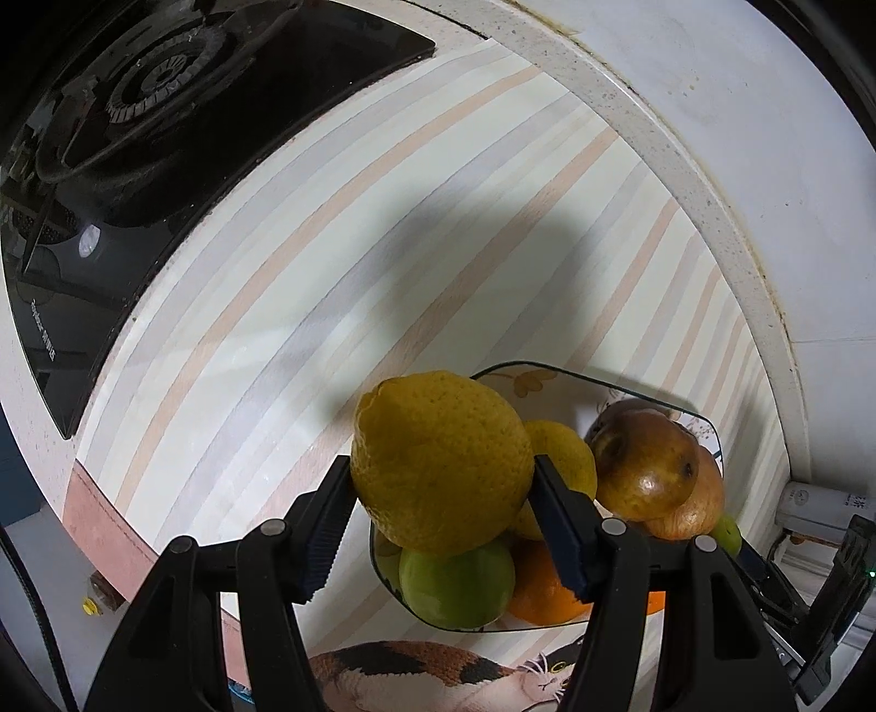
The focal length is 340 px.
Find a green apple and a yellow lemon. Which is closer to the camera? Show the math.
Green apple: pixel (464, 592), depth ≈ 11.8 cm
Yellow lemon: pixel (442, 451), depth ≈ 8.6 cm
Comparison: 8.6 < 11.8
Closer to the camera: yellow lemon
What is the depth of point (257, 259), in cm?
15.6
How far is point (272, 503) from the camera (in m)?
0.158
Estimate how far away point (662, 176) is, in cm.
21.0
